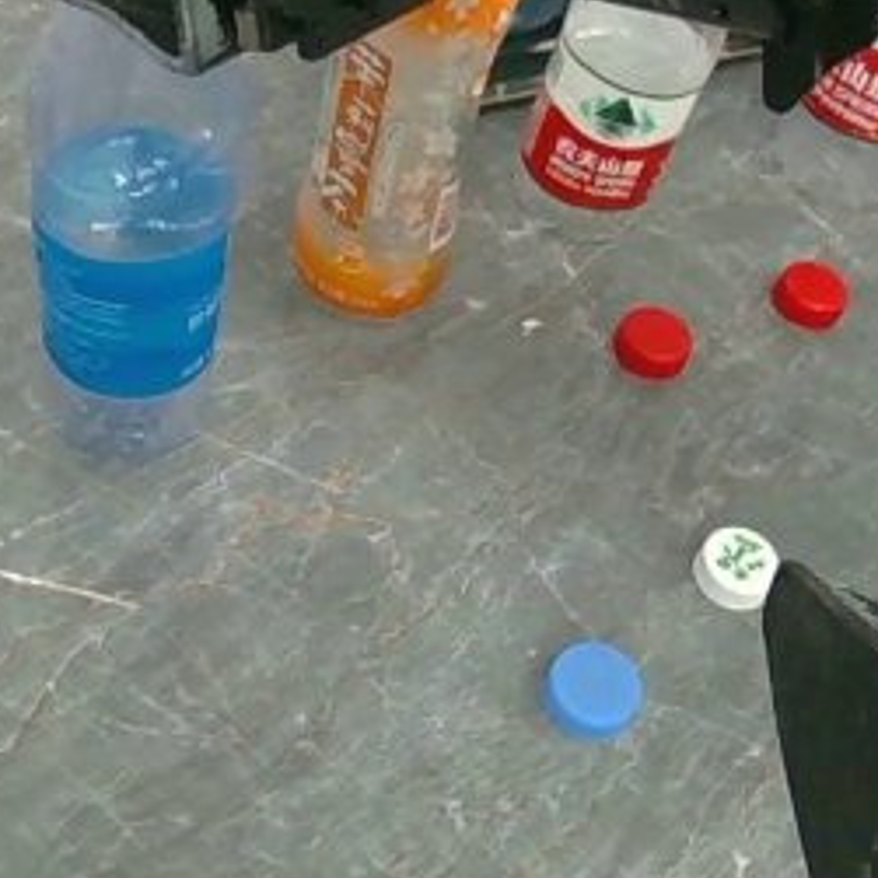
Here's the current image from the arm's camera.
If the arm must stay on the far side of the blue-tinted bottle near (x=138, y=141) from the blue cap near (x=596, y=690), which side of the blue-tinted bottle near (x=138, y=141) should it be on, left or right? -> left
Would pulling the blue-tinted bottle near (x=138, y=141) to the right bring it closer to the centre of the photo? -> yes
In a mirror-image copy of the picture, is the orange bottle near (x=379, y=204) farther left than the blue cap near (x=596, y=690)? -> no
